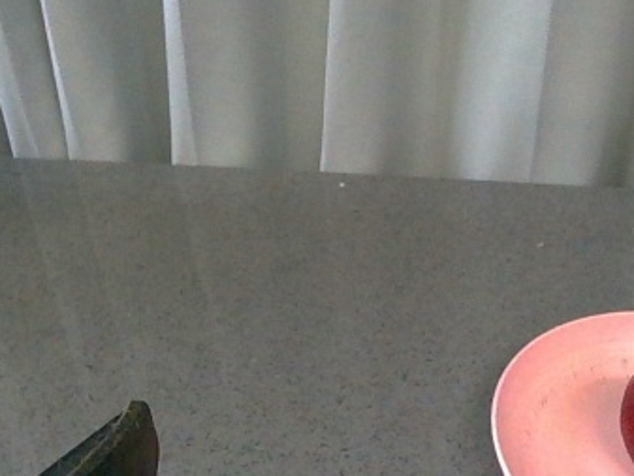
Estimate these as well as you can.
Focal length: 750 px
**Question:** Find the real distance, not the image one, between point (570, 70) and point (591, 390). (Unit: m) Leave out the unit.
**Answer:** 0.326

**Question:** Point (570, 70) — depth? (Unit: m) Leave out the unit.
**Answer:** 0.655

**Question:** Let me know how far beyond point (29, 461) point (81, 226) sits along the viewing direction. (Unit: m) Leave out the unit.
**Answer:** 0.248

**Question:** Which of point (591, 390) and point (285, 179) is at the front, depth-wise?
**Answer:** point (591, 390)

